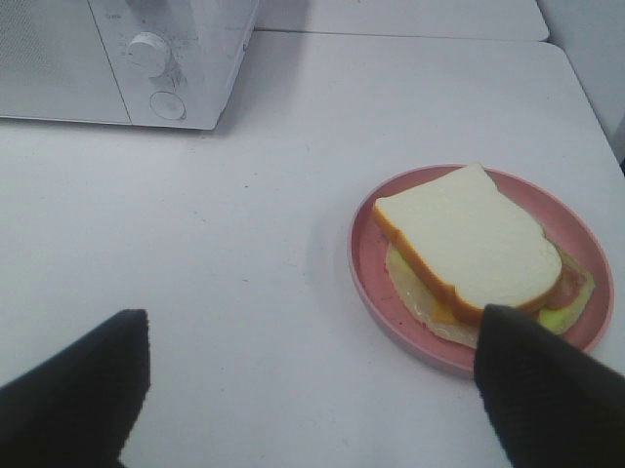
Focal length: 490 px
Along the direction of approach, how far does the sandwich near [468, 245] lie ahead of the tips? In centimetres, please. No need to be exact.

about 23 cm

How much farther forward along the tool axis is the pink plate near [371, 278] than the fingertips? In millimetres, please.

about 259 mm

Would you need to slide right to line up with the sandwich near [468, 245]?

yep

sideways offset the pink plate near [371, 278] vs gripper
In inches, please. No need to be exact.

2 in right

